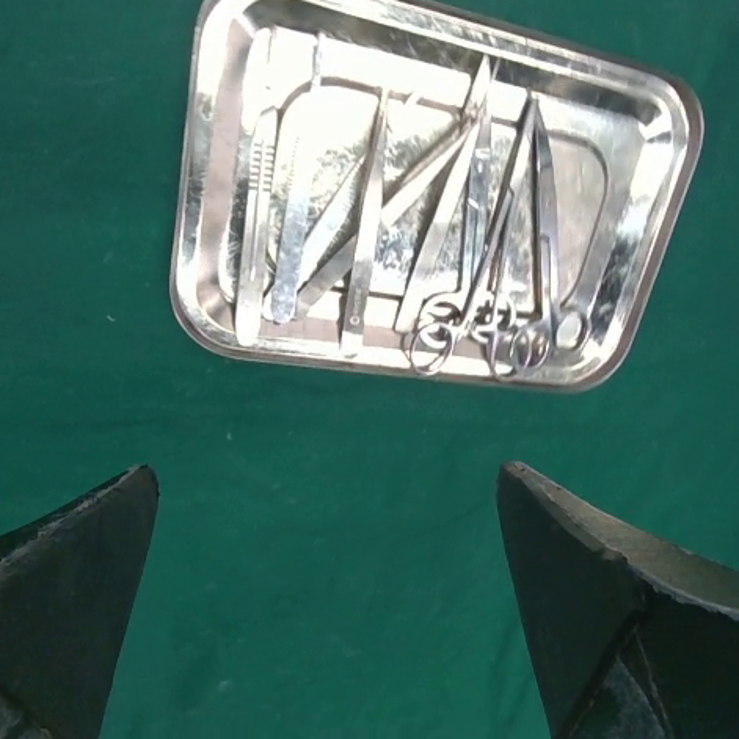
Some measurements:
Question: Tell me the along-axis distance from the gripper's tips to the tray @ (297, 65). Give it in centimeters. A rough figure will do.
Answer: About 19 cm.

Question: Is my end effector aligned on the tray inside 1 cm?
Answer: Nope.

